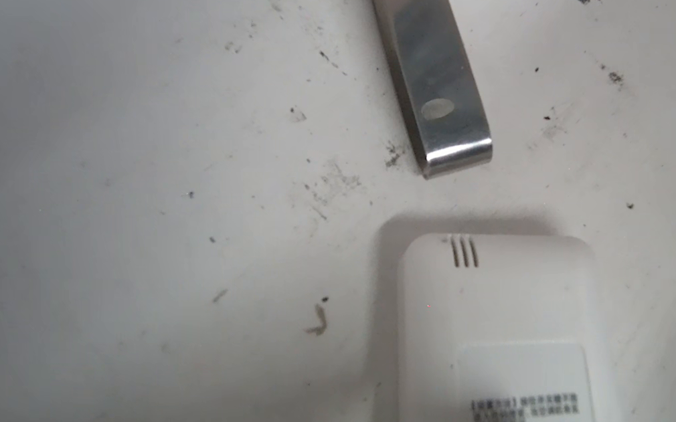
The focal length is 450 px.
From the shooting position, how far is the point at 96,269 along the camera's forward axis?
120 millimetres

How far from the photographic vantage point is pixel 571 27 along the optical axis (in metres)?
0.146

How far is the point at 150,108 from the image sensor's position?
0.435ft

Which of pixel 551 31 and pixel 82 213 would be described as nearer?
pixel 82 213

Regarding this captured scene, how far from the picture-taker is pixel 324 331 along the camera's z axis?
0.381 feet

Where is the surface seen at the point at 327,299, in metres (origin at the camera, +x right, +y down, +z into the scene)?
(-0.002, 0.021, 0.118)

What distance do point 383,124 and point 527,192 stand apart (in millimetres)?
47

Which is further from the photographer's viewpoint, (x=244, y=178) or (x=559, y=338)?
(x=244, y=178)

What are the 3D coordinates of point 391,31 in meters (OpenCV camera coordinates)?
(0.016, -0.047, 0.125)

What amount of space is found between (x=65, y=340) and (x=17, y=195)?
0.035m

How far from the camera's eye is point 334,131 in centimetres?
13.2

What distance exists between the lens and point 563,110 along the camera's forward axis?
13.6cm

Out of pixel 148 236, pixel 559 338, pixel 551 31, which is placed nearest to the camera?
pixel 559 338

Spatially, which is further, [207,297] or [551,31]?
[551,31]

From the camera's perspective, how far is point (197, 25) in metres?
0.140

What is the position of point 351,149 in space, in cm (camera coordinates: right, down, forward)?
(0.5, -1.7, 13.0)

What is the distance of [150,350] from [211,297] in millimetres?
16

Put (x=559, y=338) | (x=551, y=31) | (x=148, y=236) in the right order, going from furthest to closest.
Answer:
(x=551, y=31) → (x=148, y=236) → (x=559, y=338)

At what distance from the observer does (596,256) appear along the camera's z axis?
0.399 ft

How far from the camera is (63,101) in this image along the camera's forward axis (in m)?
0.133

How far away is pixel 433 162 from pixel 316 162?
0.032 m

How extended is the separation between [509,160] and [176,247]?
0.094m

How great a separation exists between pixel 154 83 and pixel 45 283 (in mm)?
53
